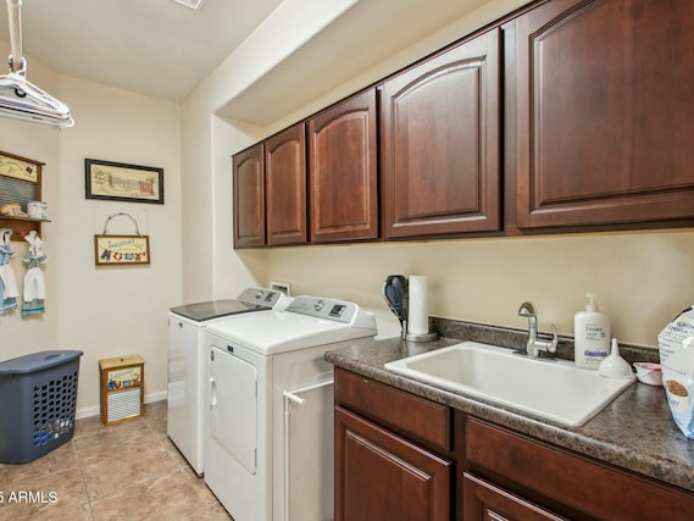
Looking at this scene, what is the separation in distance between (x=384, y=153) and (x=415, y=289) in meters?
0.64

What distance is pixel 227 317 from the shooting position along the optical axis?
2.27 m

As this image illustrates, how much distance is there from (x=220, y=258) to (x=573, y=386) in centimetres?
253

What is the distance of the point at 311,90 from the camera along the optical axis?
99.7 inches

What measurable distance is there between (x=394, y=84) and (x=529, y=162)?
2.32 feet

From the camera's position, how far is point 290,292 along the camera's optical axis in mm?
2929

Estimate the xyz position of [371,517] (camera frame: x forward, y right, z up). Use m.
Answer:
(1.32, 0.09, -0.92)

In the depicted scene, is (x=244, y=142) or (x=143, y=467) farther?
(x=244, y=142)

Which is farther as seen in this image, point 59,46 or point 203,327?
point 59,46

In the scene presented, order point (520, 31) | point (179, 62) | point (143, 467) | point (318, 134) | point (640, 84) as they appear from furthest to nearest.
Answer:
point (179, 62) → point (143, 467) → point (318, 134) → point (520, 31) → point (640, 84)

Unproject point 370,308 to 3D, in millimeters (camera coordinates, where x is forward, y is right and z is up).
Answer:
(2254, 143, -288)

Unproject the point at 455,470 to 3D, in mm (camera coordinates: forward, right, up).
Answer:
(1059, 313, -603)

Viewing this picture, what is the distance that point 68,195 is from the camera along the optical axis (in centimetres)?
306

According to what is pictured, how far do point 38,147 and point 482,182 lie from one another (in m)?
3.18

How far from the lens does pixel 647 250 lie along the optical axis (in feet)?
3.94

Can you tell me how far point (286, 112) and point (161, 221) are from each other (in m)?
1.55

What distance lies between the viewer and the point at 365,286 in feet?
7.50

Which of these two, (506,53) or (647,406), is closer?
(647,406)

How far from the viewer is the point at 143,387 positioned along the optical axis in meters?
3.18

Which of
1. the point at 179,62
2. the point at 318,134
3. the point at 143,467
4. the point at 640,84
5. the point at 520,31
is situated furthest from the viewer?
the point at 179,62

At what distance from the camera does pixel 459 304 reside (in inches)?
69.3

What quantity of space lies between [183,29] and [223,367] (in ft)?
6.87

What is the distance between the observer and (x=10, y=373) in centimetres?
239
